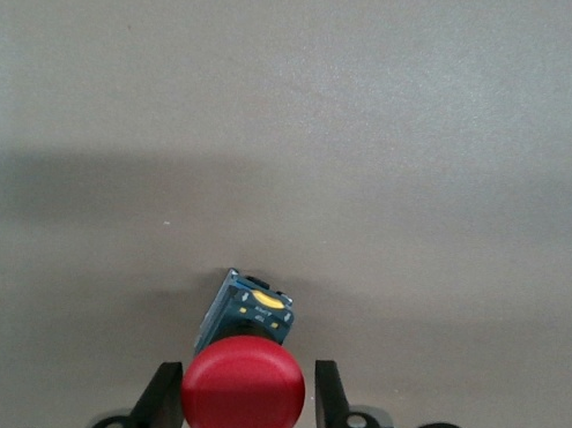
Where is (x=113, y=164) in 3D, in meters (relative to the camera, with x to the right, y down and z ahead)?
(-0.074, -0.021, 0.191)

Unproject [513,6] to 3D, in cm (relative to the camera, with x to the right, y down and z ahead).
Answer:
(10.0, -9.1, 19.7)

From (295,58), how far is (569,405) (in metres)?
0.23

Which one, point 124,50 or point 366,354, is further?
point 366,354

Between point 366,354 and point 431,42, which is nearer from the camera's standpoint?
point 431,42

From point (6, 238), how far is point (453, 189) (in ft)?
0.66

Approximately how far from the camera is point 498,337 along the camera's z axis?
0.22 metres

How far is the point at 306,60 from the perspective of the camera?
0.19 meters

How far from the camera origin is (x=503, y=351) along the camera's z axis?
0.23m

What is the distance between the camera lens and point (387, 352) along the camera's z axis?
219mm

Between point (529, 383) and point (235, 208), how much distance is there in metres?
0.18

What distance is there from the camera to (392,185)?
20.5 cm

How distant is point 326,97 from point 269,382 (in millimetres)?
121

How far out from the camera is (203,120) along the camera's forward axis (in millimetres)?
191

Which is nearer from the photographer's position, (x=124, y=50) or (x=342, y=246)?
(x=124, y=50)

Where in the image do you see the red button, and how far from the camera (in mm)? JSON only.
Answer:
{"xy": [244, 392], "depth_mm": 133}

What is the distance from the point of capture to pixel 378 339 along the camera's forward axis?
21.7 cm

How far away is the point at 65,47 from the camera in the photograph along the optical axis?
18.1 cm
